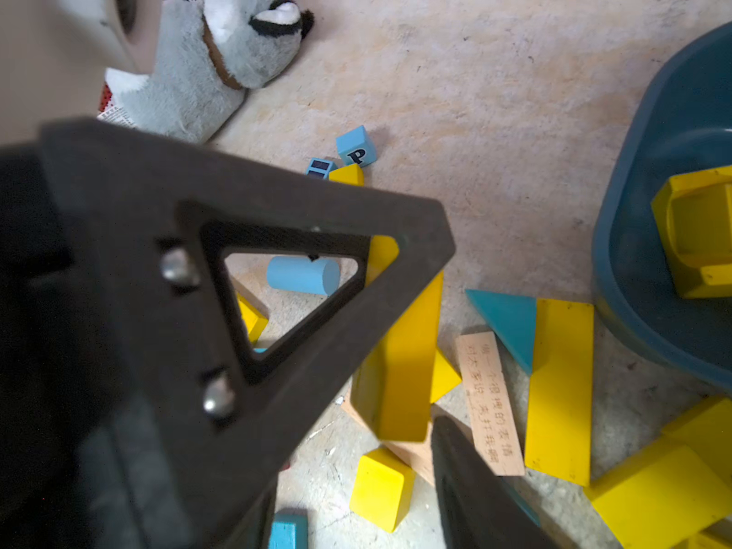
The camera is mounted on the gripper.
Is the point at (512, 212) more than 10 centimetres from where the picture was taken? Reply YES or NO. YES
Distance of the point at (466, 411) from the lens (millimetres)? The camera is 208 millimetres from the point at (466, 411).
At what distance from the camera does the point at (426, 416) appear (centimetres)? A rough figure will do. Maybe 8 centimetres.
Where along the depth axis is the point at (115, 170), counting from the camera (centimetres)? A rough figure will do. Somewhere near 4 centimetres.
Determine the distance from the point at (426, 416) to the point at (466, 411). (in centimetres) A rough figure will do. My estimate is 14 centimetres.
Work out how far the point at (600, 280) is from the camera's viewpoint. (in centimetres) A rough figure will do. 14 centimetres or so.
